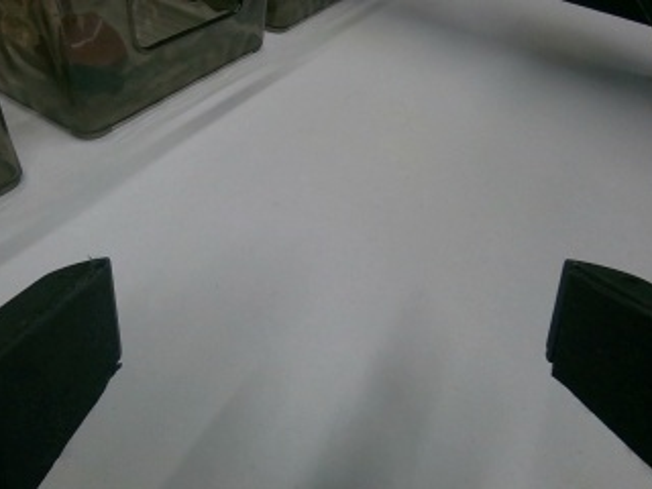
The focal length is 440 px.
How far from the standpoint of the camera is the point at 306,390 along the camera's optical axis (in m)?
0.14

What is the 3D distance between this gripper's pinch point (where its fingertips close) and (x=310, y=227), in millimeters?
80

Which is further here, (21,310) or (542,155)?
(542,155)

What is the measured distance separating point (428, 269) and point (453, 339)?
0.03m

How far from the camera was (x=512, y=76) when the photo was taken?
0.34 m

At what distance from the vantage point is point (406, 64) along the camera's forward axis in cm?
32.1

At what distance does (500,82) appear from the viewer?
12.74 inches

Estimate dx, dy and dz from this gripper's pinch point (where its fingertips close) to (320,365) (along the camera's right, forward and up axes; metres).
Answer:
(-0.003, 0.035, -0.033)

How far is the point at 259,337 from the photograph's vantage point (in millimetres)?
152

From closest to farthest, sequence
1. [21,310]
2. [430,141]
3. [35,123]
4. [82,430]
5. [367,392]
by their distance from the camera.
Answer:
[21,310] → [82,430] → [367,392] → [35,123] → [430,141]

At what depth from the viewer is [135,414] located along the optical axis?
0.415ft

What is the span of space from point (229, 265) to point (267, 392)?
53mm

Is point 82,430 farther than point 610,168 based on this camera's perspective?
No

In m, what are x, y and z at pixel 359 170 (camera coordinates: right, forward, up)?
(0.016, 0.226, 0.038)

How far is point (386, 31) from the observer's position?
0.35m

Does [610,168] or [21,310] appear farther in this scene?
[610,168]

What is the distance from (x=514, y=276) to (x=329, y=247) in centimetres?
8.0

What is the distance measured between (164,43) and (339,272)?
0.14 metres

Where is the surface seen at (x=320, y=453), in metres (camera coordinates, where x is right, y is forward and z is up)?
(-0.002, 0.130, -0.061)

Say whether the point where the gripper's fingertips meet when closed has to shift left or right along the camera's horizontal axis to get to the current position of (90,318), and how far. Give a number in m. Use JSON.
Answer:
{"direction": "left", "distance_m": 0.041}

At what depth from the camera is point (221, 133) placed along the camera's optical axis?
22.6cm

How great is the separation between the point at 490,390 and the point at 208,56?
21.8 cm

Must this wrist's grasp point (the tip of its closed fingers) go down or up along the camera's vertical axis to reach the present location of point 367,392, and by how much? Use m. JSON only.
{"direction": "down", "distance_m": 0.041}

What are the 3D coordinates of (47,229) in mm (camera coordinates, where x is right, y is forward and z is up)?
(-109, 165, 6)

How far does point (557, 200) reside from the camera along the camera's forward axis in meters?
0.24

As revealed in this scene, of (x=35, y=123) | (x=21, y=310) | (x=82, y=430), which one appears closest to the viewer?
(x=21, y=310)
